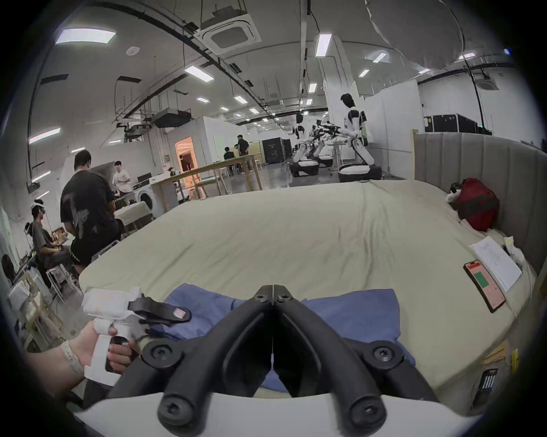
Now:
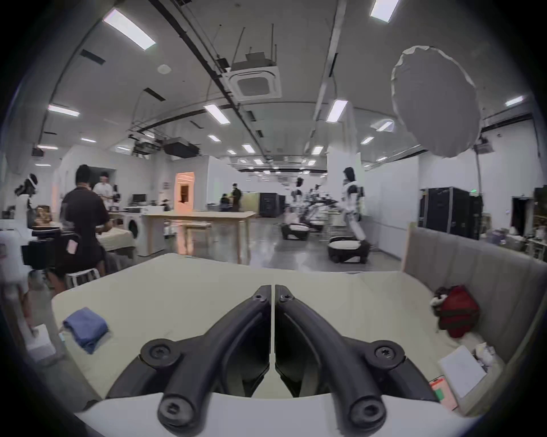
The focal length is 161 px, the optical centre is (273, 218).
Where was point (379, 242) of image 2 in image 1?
[389, 168]
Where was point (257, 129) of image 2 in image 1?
[245, 80]
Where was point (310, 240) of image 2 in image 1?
[321, 174]
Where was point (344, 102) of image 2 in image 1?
[329, 35]
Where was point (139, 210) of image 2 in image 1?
[147, 181]
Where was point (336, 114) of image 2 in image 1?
[323, 48]
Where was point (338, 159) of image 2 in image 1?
[336, 95]
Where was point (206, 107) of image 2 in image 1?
[186, 70]
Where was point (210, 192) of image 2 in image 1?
[213, 151]
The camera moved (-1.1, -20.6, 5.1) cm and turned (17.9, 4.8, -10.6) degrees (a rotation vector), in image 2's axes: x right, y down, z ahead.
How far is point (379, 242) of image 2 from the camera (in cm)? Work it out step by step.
Same point in image 1: (389, 168)
Lens distortion: too large to triangulate
Depth ≈ 284.5 cm
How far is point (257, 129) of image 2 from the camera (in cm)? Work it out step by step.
Same point in image 1: (245, 80)
Lens distortion: too large to triangulate
Depth ≈ 798.2 cm
